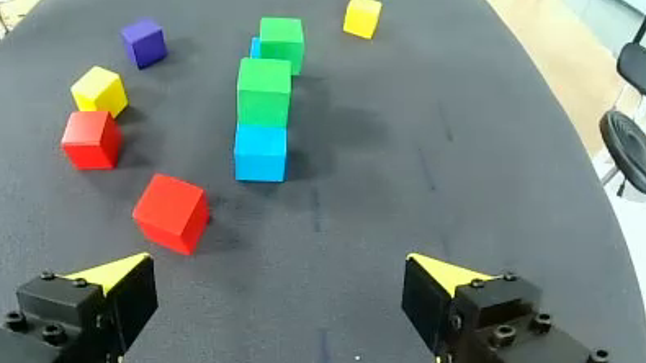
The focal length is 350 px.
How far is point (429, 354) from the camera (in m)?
0.152
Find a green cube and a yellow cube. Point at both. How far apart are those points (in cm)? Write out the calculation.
Green cube: pixel (265, 77), depth ≈ 19.4 cm
Yellow cube: pixel (97, 92), depth ≈ 21.8 cm
Offset in the image plane ≈ 12.4 cm
Depth offset = 21.8 - 19.4 = 2.4 cm
Distance = sqrt(offset in the image plane^2 + depth offset^2) = sqrt(12.4^2 + 2.4^2) = 12.6 cm
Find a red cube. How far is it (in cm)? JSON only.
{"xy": [90, 141], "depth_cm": 19.1}
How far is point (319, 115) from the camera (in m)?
0.262
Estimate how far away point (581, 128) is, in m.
1.462
